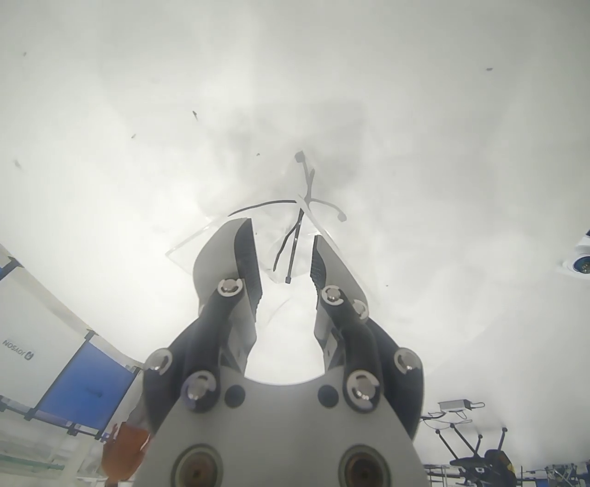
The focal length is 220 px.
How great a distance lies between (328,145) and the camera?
0.116 meters

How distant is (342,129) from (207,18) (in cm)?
7.8

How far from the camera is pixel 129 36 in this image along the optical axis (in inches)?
3.85

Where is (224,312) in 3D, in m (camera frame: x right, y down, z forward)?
(-0.022, 0.025, 0.078)

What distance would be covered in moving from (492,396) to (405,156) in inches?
105.03

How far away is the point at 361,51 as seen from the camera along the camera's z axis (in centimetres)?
8.8

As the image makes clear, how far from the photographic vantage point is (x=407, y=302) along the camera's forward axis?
0.190m

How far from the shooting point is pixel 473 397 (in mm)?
1793

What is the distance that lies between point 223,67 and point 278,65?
2.7cm

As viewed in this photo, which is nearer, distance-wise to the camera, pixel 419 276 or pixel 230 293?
pixel 230 293

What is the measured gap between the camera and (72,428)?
2.843 meters

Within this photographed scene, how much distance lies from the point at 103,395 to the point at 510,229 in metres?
4.784

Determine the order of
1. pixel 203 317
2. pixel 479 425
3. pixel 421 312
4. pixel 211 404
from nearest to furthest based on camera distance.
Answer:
pixel 211 404 < pixel 203 317 < pixel 421 312 < pixel 479 425

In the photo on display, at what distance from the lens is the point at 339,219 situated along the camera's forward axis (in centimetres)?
14.7

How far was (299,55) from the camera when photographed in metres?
0.093

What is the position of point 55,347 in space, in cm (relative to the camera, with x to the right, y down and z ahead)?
(-286.1, 129.2, 250.3)

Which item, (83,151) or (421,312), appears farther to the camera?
(421,312)

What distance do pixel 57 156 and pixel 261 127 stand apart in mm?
169

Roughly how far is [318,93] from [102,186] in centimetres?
17.9

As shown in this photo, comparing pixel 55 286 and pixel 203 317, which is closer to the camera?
pixel 203 317

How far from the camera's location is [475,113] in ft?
0.305

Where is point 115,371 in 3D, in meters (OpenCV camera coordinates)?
(-2.743, 2.062, 3.366)

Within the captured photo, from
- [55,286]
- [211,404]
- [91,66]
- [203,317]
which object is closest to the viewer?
[211,404]
